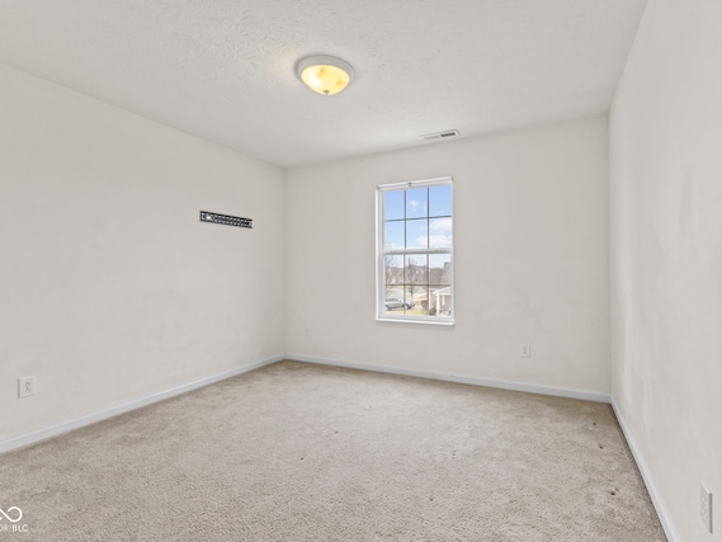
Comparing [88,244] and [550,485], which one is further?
[88,244]

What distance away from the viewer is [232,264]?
13.7 ft

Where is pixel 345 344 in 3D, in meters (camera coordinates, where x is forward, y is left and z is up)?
(4.46, 0.18, -0.90)

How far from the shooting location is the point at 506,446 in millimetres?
2378

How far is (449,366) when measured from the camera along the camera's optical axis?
3810 mm

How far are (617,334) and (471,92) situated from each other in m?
2.17

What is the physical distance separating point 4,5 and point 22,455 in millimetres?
2603

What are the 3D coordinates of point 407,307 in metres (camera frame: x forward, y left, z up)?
(4.23, -0.55, -0.43)

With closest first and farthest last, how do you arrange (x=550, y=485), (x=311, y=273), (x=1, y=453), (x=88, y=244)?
(x=550, y=485) → (x=1, y=453) → (x=88, y=244) → (x=311, y=273)

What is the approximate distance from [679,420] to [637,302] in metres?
0.84

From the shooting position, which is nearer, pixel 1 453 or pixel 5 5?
pixel 5 5

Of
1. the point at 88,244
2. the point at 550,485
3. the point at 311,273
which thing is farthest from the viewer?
the point at 311,273

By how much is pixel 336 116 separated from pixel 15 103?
222 cm

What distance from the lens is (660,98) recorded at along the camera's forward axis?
1.58 metres

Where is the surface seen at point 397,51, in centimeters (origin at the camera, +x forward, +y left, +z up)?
(224, -23, 136)

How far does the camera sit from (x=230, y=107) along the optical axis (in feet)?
10.1

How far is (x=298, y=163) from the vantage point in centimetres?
464

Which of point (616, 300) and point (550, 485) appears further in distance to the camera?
point (616, 300)

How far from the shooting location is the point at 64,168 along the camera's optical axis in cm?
279

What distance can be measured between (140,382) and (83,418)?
471 millimetres

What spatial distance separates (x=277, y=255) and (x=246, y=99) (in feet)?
7.27

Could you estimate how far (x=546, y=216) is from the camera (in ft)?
11.0

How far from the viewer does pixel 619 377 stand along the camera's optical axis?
8.67 feet
